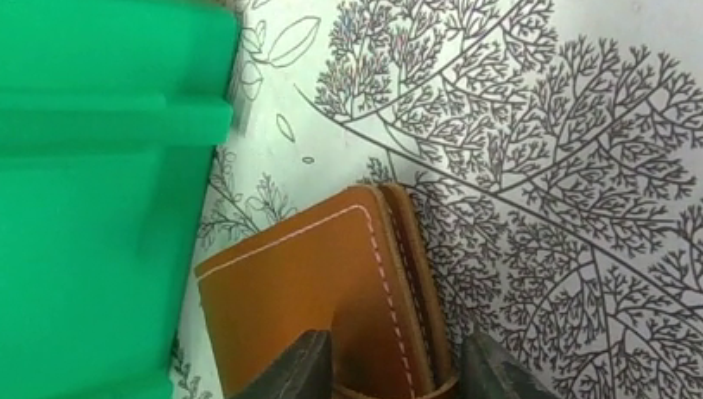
distance camera pixel (477, 375)
Report lengths in inches. Answer in JSON. Answer: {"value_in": 5}
For my depth test, please say which of pixel (315, 82) and pixel (702, 187) is the farther object. Answer in JSON. Answer: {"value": "pixel (315, 82)"}
How distant is pixel (386, 61) from pixel (315, 82), in inches? Answer in JSON. Answer: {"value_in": 1}
Which is closer to where the photo was taken from, pixel (386, 61) or pixel (591, 19)? Answer in JSON. Answer: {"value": "pixel (591, 19)"}
Please report the distance between the lens and pixel (367, 379). Report lengths in inches. Answer in JSON. Answer: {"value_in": 6}
Please tell me the depth of pixel (120, 197) as seen from the camera. Report lengths in inches. Answer in JSON. Answer: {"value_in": 7}
